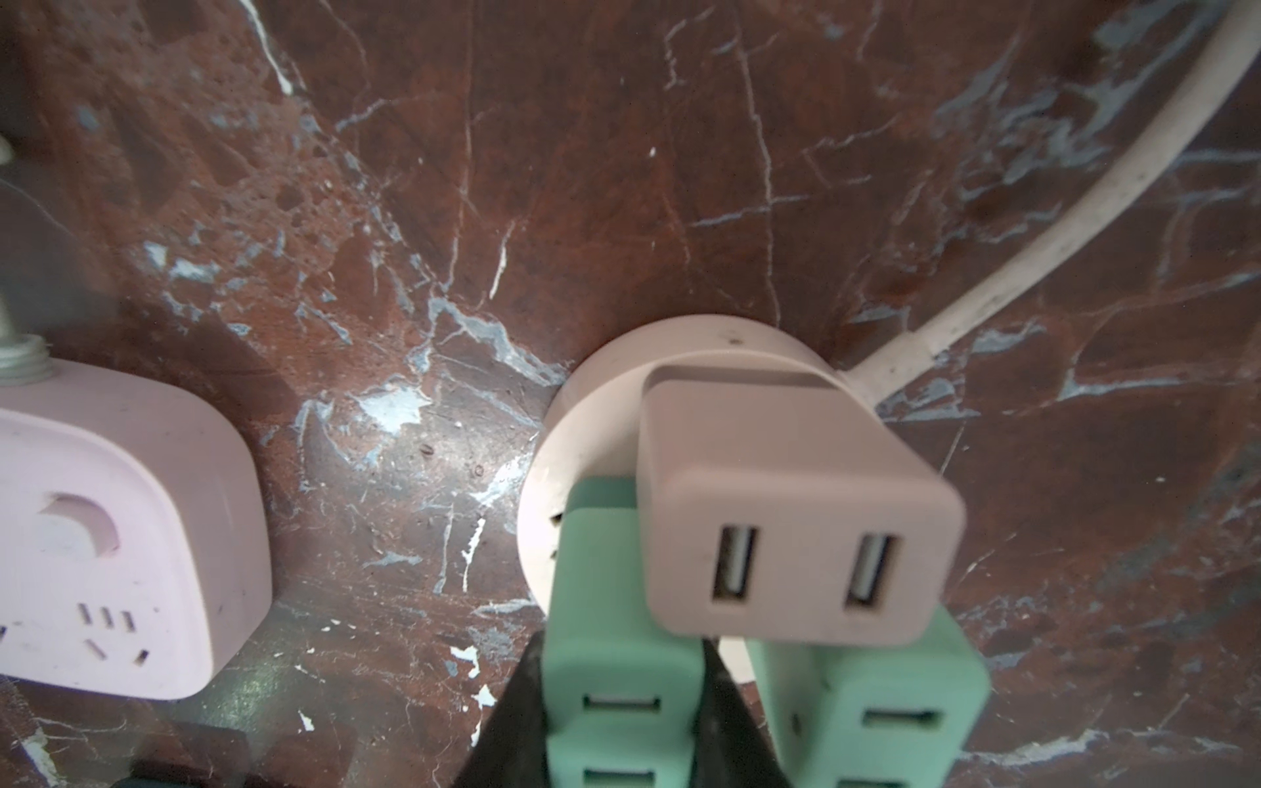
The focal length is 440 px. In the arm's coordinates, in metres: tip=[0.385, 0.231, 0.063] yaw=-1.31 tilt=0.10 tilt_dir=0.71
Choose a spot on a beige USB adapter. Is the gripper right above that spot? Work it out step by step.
Beige USB adapter: at (785, 518)
Where the gripper would land: (609, 651)
Offset right in the image: about 0.024 m
Offset up in the image: about 0.047 m
Image right, in the arm's axes = (cos(yaw), sin(yaw)) = (cos(-1.31), sin(-1.31)) = (0.258, -0.966)
Image up, in the arm's axes = (-sin(yaw), cos(yaw)) = (0.966, 0.258)
Move = offset right * image right + offset up * image up = 0.024 * (0.258, -0.966) + 0.047 * (0.966, 0.258) = (0.052, -0.011) m
Goal = tip + move = (0.385, 0.231) + (0.052, -0.011) = (0.437, 0.220) m
Distance to move = sqrt(0.052^2 + (-0.011)^2) = 0.053 m
Lined up (within 0.02 m)? 0.053 >= 0.02, so no
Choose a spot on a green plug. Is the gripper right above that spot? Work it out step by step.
Green plug: at (620, 653)
Where the gripper would land: (609, 651)
Offset right in the image: about 0.003 m
Offset up in the image: about 0.023 m
Image right, in the arm's axes = (cos(yaw), sin(yaw)) = (cos(-1.31), sin(-1.31)) = (0.258, -0.966)
Image up, in the arm's axes = (-sin(yaw), cos(yaw)) = (0.966, 0.258)
Move = offset right * image right + offset up * image up = 0.003 * (0.258, -0.966) + 0.023 * (0.966, 0.258) = (0.023, 0.003) m
Goal = tip + move = (0.385, 0.231) + (0.023, 0.003) = (0.408, 0.234) m
Distance to move = sqrt(0.023^2 + 0.003^2) = 0.023 m
Lined up (within 0.02 m)? 0.023 >= 0.02, so no
